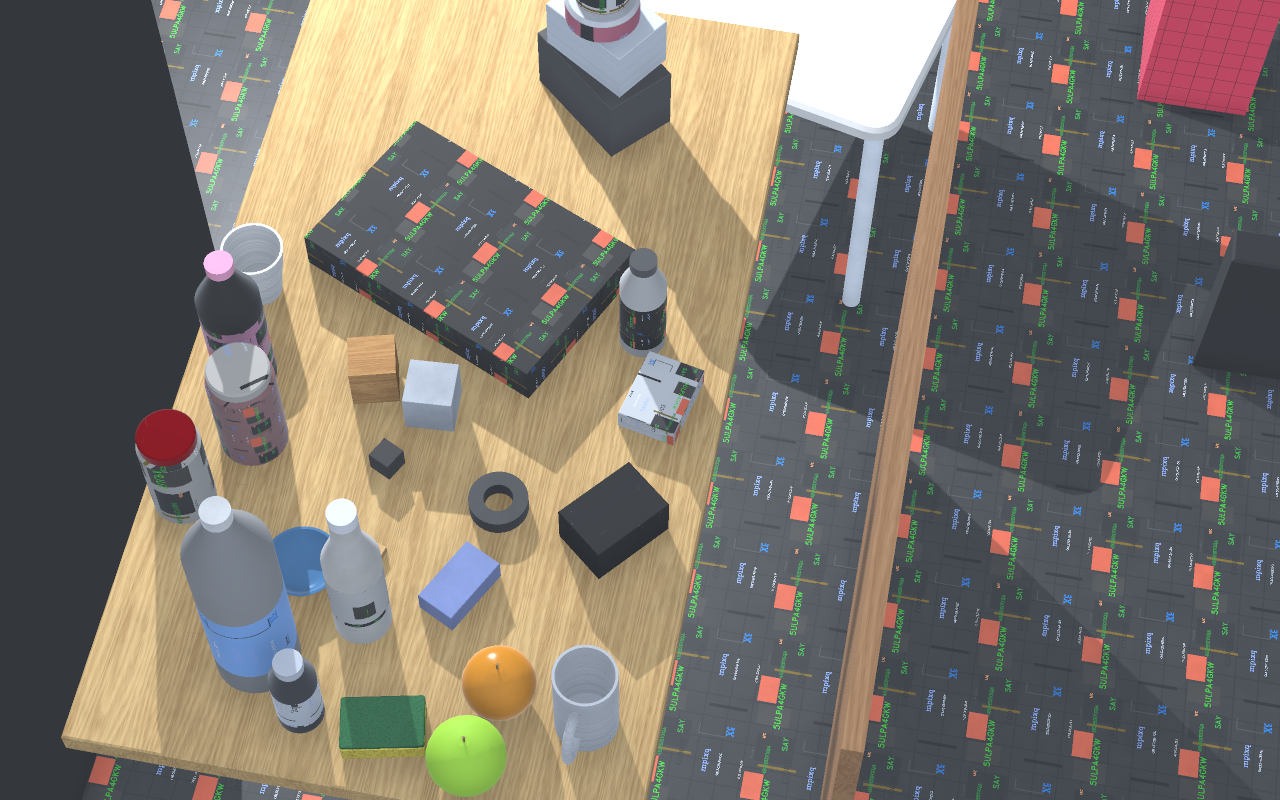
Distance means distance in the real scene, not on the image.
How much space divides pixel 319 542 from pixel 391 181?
0.447 metres

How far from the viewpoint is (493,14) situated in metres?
2.942

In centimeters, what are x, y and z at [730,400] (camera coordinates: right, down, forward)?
(14.0, 0.1, 375.1)

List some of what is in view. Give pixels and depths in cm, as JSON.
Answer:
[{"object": "cube", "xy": [432, 395], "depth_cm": 260.0}]

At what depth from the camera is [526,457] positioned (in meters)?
2.622

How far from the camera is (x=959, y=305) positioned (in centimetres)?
384.4

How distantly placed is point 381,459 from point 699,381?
0.356 meters

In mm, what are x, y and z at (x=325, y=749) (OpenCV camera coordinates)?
(-317, 353, 2446)

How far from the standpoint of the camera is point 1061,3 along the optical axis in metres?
4.166

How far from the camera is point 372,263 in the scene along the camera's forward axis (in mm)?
2691

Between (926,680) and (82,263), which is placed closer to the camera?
(82,263)

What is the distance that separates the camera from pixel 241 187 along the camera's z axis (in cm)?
395.6

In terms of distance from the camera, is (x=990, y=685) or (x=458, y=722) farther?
(x=990, y=685)

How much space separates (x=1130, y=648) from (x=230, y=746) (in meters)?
1.569

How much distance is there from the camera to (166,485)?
8.202ft

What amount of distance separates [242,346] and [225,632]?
1.071 ft

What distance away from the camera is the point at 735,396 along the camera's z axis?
3.754 m

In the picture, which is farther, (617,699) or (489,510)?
(489,510)
